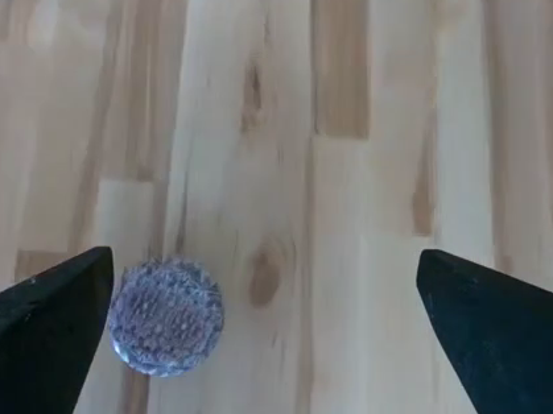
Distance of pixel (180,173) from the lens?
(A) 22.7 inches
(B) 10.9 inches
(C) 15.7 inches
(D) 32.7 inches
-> (B)
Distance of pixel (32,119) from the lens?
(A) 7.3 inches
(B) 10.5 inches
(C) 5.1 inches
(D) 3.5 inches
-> (B)
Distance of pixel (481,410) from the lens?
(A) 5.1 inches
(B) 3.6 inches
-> (B)
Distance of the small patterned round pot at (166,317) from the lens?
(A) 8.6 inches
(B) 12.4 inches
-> (A)
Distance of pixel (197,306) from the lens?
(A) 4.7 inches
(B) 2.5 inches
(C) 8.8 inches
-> (C)
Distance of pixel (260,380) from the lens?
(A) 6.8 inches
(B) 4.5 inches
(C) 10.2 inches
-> (C)
